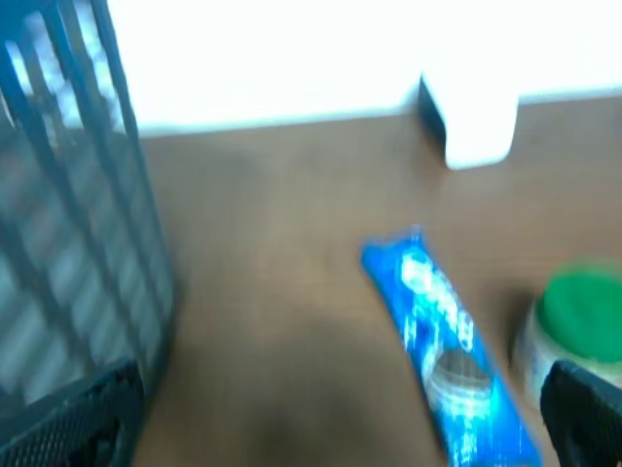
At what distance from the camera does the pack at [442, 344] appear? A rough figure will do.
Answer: 29 centimetres
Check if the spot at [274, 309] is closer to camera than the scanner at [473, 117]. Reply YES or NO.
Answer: YES
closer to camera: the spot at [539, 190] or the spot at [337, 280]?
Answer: The spot at [337, 280]
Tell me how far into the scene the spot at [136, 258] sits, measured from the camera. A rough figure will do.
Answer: 27 centimetres
